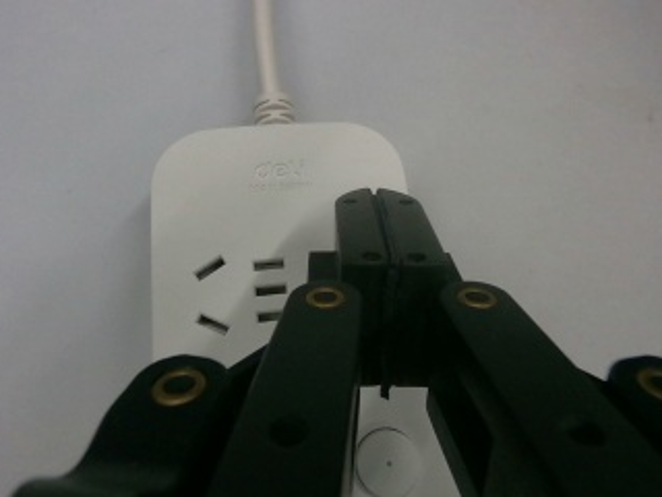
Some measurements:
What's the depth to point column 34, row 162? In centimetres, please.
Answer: Approx. 15.0 centimetres.
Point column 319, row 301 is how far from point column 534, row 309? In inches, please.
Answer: Approx. 4.0 inches.
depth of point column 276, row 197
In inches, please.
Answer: Approx. 4.7 inches.
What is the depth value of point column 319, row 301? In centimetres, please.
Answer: Approx. 7.8 centimetres.
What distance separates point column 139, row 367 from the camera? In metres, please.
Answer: Approx. 0.133 metres.
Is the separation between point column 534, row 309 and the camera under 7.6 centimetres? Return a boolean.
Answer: False
